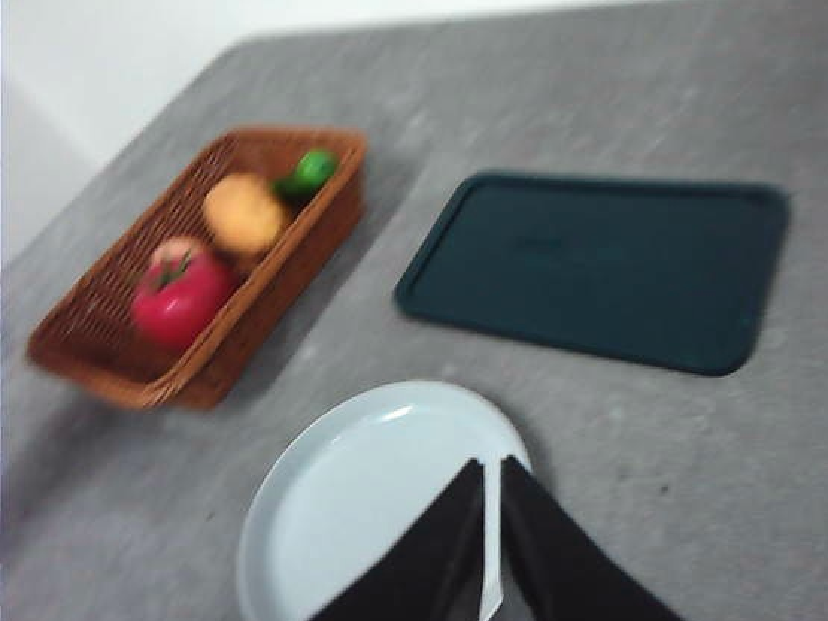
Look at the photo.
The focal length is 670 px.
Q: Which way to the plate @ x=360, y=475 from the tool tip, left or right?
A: left
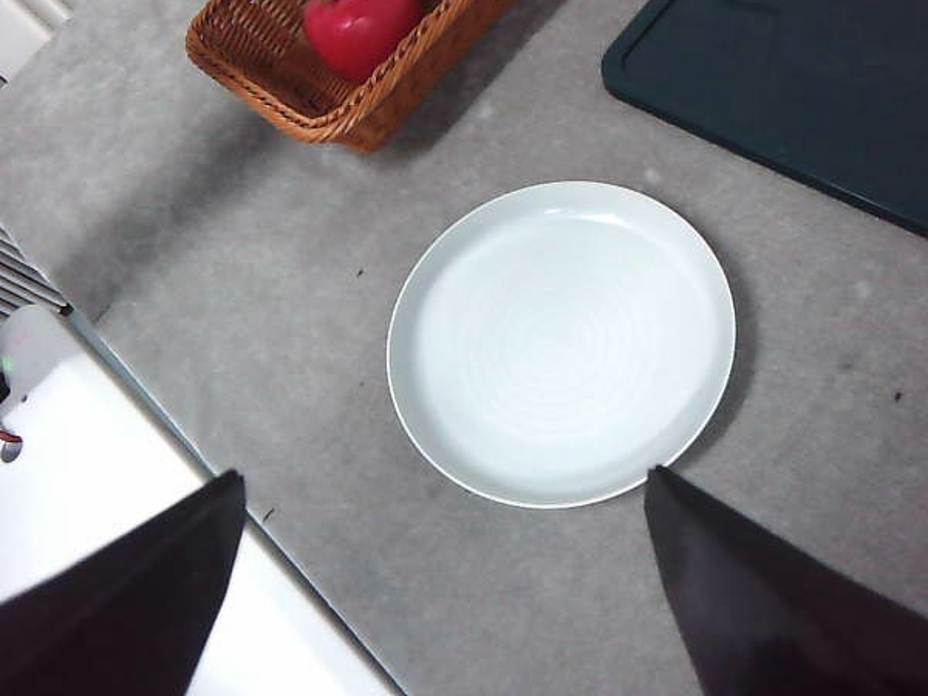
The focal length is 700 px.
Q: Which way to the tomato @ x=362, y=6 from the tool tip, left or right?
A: left
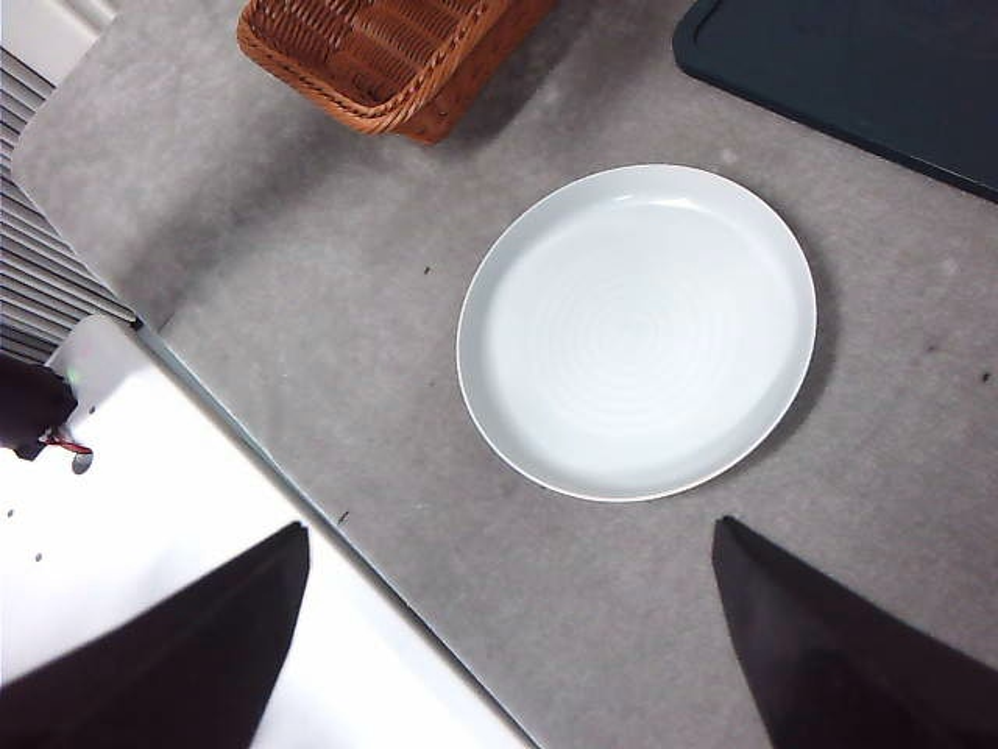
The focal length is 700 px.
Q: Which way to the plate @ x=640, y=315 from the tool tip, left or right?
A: right
